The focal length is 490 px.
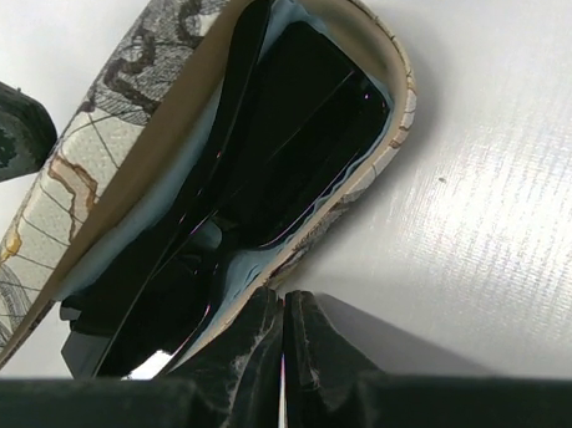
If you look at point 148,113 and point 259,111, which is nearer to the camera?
point 148,113

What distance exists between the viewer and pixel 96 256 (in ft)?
0.430

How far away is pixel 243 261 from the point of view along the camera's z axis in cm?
14.3

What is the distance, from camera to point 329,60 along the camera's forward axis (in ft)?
0.417

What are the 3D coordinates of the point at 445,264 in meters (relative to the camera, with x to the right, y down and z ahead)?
(0.042, 0.013, 0.128)

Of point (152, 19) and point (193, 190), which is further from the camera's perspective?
point (193, 190)

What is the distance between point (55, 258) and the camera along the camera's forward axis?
4.53 inches

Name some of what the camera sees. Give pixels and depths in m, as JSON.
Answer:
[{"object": "oval map-patterned case", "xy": [59, 183], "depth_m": 0.111}, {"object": "sunglasses", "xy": [295, 133], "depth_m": 0.132}]

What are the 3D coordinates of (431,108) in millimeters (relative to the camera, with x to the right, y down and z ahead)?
(40, -29, 136)

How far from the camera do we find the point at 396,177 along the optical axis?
140mm

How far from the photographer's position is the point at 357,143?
0.129 meters

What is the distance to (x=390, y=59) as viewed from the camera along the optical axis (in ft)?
0.402

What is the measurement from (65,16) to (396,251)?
24.4 centimetres

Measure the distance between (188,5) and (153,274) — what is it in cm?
7.4

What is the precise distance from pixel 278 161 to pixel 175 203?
0.031 m

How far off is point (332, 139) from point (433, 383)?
0.104 metres

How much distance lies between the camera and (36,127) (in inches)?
4.73
